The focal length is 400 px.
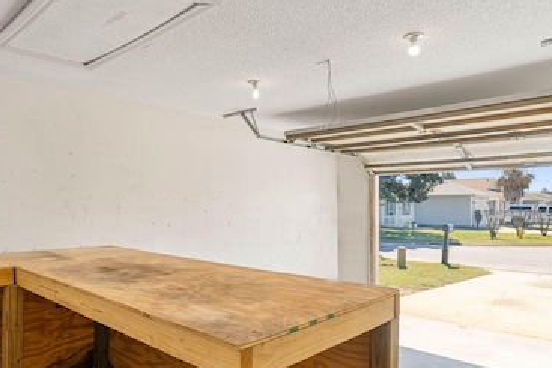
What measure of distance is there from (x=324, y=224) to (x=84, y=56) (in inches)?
166

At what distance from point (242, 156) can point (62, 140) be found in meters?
2.13

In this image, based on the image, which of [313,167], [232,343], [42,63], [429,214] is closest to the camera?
[232,343]

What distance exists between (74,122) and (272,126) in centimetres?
253

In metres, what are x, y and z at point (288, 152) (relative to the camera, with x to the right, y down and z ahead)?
(0.14, -0.42, 5.47)

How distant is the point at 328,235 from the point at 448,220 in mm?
14607

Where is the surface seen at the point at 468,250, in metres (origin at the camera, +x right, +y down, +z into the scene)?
(6.33, 2.23, 13.63)

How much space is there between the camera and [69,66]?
2.75m

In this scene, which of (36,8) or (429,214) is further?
(429,214)

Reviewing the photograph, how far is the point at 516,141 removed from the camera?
4736 mm

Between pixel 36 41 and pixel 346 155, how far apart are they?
14.8ft

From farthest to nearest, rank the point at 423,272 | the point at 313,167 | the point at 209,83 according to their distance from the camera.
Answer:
1. the point at 423,272
2. the point at 313,167
3. the point at 209,83

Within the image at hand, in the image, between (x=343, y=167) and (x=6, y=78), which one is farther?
(x=343, y=167)

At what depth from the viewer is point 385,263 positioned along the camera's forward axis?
11150mm

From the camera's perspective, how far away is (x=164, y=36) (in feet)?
7.68

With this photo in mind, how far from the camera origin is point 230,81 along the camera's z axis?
3232 mm

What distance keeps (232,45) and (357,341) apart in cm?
193

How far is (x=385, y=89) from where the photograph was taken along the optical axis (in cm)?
350

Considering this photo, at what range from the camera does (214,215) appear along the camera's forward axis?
14.5 feet

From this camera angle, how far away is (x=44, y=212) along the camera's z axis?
10.0 ft

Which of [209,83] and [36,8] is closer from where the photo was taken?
[36,8]

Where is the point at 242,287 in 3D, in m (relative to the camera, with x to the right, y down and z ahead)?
(-0.11, 0.34, 1.28)

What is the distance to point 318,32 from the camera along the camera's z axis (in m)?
2.34
